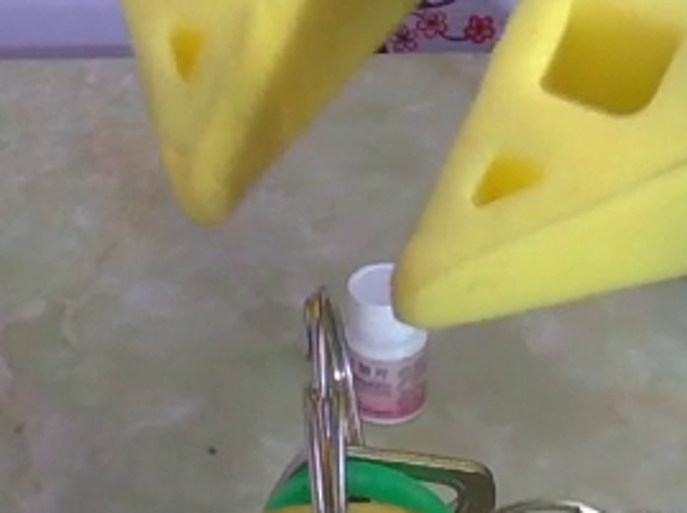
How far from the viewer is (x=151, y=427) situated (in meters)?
0.36

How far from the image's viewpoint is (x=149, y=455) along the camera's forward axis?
0.35 m

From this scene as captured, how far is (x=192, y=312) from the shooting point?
414 millimetres

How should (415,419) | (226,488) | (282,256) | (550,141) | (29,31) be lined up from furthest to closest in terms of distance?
(29,31) → (282,256) → (415,419) → (226,488) → (550,141)

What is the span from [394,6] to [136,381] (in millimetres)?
266

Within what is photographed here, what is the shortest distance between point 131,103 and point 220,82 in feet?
1.65

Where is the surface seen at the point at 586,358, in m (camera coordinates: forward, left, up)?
(0.381, -0.091, -0.038)

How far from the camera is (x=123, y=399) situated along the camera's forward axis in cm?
37.1

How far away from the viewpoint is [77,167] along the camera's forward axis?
521mm

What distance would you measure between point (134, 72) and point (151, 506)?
35.8 centimetres

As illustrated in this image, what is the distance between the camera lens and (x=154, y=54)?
0.337ft

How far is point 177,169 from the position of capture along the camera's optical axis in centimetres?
10.4

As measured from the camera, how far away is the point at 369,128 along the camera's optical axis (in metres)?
0.55

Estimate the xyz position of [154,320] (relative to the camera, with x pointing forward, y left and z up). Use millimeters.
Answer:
(410, 77, -25)

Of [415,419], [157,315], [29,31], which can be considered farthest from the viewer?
[29,31]

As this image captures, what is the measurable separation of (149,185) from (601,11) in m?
0.43

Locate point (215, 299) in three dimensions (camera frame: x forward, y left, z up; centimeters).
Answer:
(42.0, 5.3, -1.8)

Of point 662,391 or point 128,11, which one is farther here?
point 662,391

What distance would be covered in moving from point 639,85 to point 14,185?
0.46 meters

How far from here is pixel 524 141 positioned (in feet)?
0.30

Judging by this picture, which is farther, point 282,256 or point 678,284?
point 282,256

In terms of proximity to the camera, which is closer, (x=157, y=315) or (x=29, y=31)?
(x=157, y=315)

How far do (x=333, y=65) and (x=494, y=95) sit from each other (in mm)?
37
